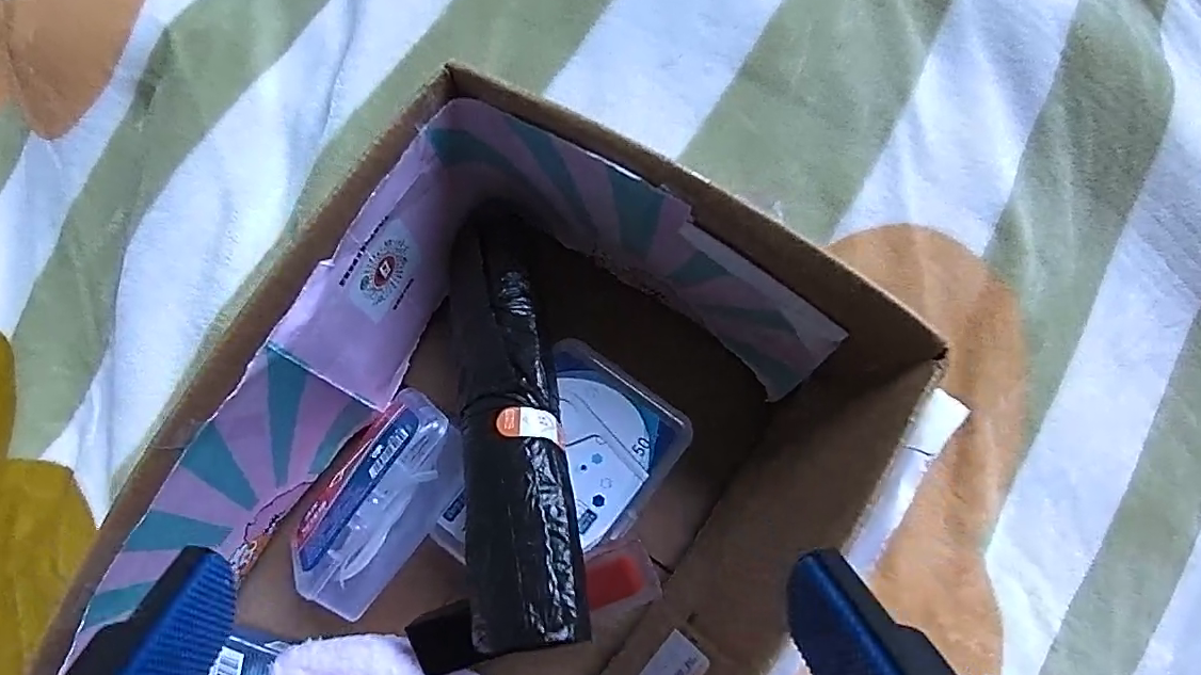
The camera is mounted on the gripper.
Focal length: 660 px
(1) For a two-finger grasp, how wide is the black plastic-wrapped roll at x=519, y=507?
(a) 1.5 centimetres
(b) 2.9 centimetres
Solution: (b) 2.9 centimetres
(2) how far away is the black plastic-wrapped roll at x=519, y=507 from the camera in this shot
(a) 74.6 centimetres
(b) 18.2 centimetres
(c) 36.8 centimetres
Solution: (b) 18.2 centimetres
